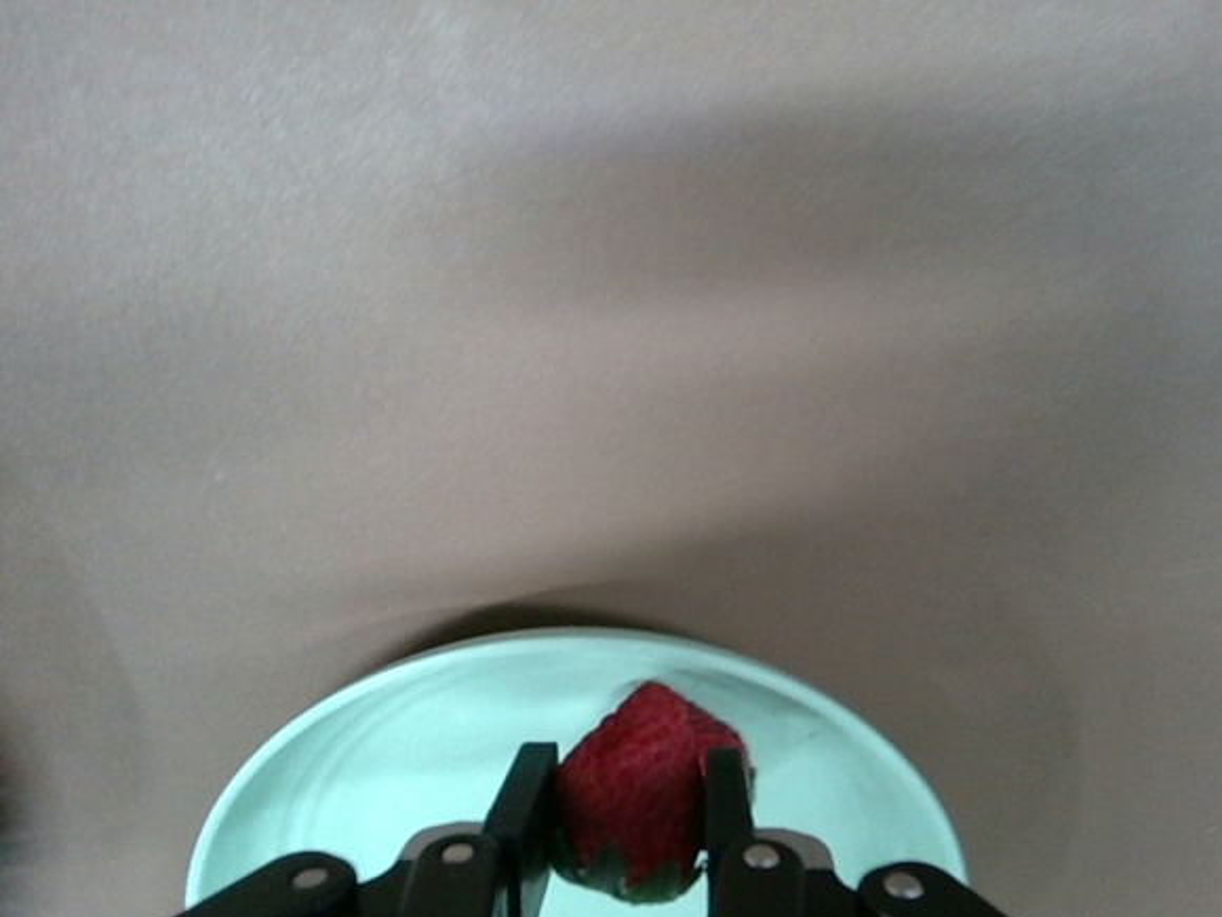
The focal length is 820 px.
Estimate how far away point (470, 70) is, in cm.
15.2
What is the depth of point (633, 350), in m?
0.17
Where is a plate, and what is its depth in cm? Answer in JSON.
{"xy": [405, 753], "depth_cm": 20.9}
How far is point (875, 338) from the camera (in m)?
0.17
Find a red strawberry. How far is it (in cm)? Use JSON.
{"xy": [628, 785], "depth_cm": 14.4}
